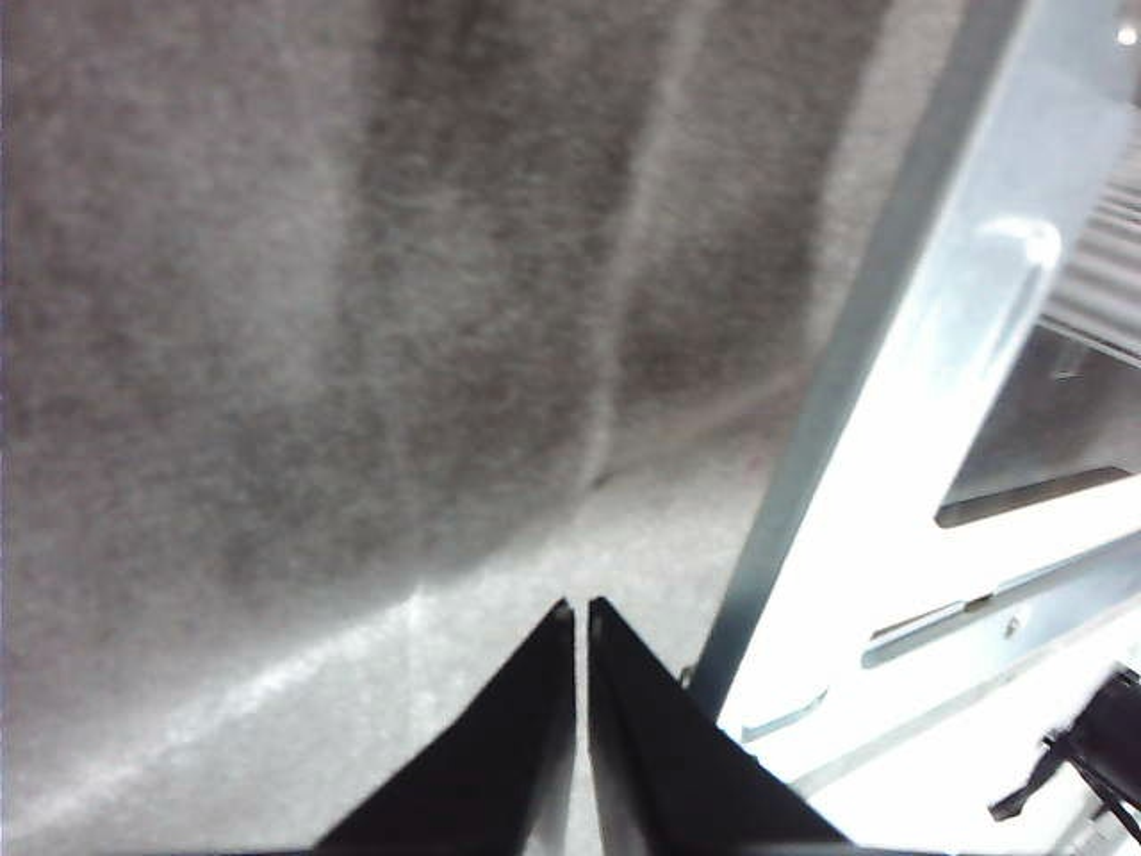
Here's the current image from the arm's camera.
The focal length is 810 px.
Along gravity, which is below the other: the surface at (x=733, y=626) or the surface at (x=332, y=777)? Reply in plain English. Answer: The one that's lower is the surface at (x=332, y=777).
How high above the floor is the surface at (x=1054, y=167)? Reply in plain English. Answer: The surface at (x=1054, y=167) is 4.2 cm above the floor.
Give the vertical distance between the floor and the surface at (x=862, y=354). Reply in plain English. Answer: Measured up from the floor, the surface at (x=862, y=354) is at 4.2 cm.
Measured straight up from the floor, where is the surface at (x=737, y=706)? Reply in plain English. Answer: The surface at (x=737, y=706) is 4.5 cm above the floor.
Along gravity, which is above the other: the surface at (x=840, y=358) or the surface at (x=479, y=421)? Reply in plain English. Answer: The one that's higher is the surface at (x=840, y=358).
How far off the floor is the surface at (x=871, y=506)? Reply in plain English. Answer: Relative to the floor, the height of the surface at (x=871, y=506) is 4.3 cm.
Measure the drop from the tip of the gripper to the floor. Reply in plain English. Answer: The tool tip's height over the floor is 2.0 cm.
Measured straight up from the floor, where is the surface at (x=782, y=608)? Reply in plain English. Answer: The surface at (x=782, y=608) is 4.5 cm above the floor.
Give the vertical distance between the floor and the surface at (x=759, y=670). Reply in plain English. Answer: Measured up from the floor, the surface at (x=759, y=670) is at 4.5 cm.
